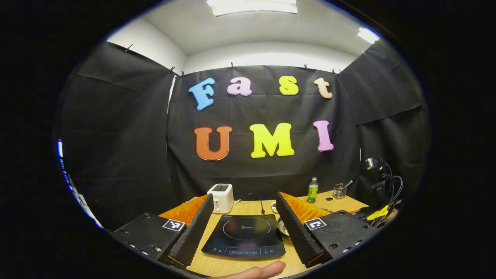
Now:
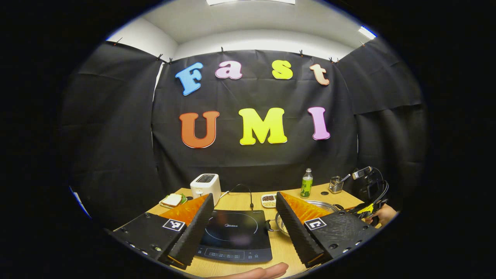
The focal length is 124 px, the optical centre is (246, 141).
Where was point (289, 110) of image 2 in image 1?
[296, 125]
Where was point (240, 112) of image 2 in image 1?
[251, 127]
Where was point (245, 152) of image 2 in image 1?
[256, 164]
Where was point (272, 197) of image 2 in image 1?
hidden
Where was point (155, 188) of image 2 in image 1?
[168, 197]
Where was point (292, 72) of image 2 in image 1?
[298, 87]
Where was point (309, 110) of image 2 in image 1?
[314, 123]
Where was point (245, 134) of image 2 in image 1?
[256, 148]
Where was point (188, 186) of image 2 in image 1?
[201, 196]
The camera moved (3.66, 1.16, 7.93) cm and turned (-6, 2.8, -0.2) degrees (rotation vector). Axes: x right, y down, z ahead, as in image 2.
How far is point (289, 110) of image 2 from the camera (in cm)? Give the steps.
Match in image 1: (296, 125)
Lens distortion: too large to triangulate
Estimated depth ≈ 88.0 cm
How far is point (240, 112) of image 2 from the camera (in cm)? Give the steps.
Match in image 1: (251, 127)
Lens distortion: too large to triangulate
Estimated depth ≈ 87.5 cm
